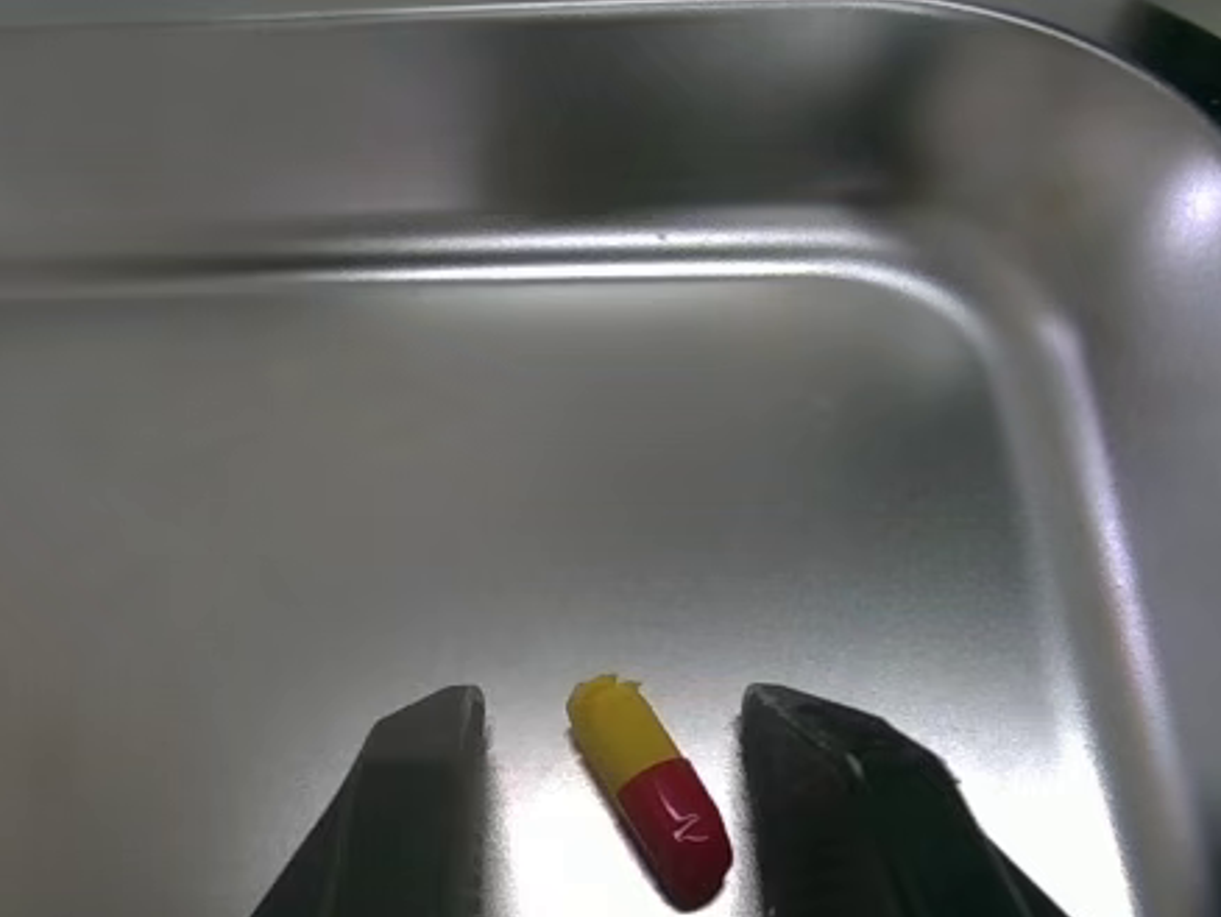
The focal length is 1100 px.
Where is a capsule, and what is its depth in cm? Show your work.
Pixel: (634, 756)
Endpoints: (589, 682), (716, 892)
Size in pixels = sqrt((716 - 589)^2 + (892 - 682)^2) = 245 px
Real size ≈ 2.2 cm
Depth = focal length * real size / size in pixels = 1100 * 2.2 / 245 = 9.9 cm
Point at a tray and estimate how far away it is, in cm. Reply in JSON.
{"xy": [163, 377], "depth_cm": 13.1}
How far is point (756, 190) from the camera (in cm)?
12.9
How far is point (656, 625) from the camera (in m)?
0.11
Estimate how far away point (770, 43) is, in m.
0.12
